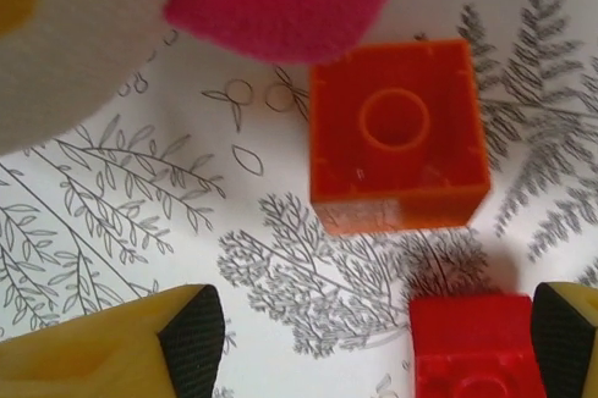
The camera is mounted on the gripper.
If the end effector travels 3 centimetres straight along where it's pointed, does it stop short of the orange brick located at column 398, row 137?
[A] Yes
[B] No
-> B
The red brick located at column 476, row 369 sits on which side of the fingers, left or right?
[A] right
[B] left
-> A
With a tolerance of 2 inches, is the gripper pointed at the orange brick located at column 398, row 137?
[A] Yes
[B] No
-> A
